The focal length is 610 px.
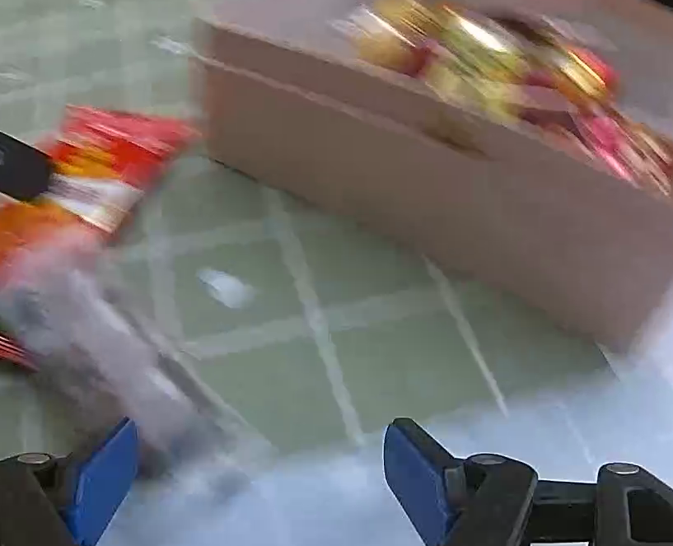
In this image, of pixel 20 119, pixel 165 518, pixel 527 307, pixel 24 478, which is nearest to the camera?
pixel 24 478

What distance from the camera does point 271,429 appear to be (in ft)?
0.601

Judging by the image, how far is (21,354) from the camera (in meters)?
0.185

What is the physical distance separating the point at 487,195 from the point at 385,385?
0.236ft

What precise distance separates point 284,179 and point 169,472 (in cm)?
13.0

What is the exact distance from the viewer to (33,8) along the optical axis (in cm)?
38.4

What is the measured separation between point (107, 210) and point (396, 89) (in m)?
0.120

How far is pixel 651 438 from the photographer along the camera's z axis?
189 millimetres

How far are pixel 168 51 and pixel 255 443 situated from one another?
252 millimetres

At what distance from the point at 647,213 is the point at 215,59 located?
16.9 cm

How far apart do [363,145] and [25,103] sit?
0.201 meters

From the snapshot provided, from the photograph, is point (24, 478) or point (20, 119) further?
point (20, 119)

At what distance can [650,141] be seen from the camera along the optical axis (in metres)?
0.247

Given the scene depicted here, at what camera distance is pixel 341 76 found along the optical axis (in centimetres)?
20.6

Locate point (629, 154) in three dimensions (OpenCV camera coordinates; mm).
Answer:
(120, -48, 226)

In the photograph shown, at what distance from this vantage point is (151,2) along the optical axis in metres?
0.386

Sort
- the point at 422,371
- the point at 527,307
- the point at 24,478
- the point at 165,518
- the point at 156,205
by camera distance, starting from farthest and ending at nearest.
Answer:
the point at 156,205, the point at 527,307, the point at 422,371, the point at 165,518, the point at 24,478

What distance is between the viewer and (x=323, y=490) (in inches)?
6.75

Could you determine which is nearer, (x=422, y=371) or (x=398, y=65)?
(x=422, y=371)

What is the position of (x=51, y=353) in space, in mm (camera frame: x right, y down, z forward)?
(-86, 25, 171)

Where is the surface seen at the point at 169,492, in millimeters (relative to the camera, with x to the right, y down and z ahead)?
(-48, 64, 166)

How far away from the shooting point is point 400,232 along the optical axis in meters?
0.235

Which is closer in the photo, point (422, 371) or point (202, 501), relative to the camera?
point (202, 501)
